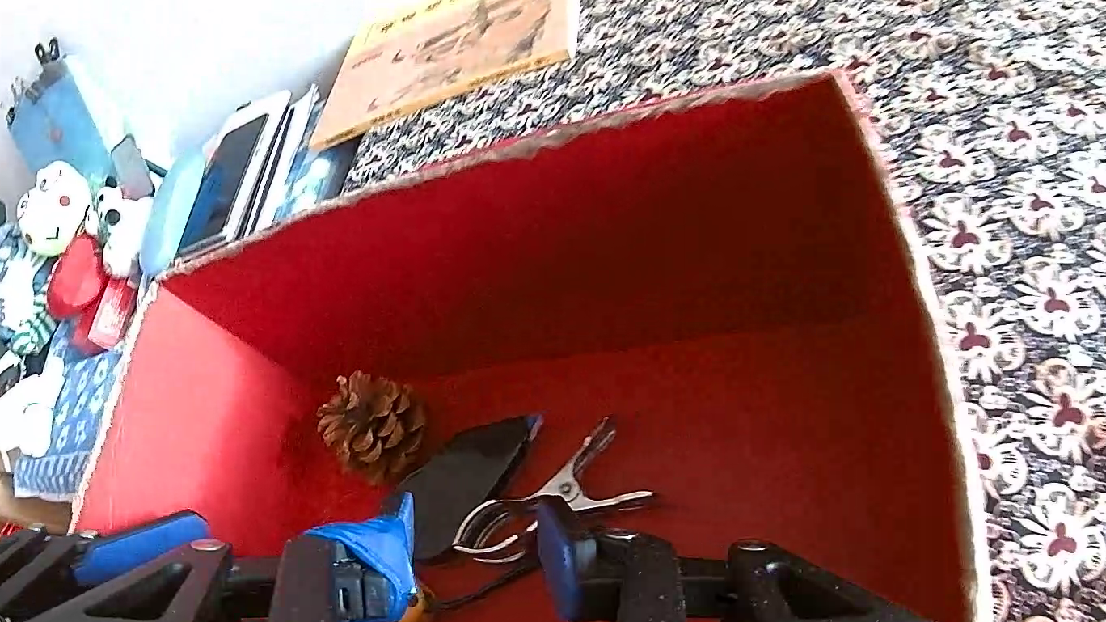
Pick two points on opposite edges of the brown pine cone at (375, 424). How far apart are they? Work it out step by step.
Physical span ~ 4.9 cm
Edge pixels: (348, 472), (399, 383)
Span in pixels = sqrt((399 - 348)**2 + (472 - 383)**2) = 103 px
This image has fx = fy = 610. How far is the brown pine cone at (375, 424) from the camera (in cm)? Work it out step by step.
Depth = focal length * physical span / span in pixels = 610 * 4.9 / 103 = 29.0 cm
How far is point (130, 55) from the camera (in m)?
0.597
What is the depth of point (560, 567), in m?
0.096
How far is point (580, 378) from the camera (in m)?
0.261
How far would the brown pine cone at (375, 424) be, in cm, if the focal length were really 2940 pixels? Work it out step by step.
Depth = focal length * physical span / span in pixels = 2940 * 4.9 / 103 = 139.9 cm
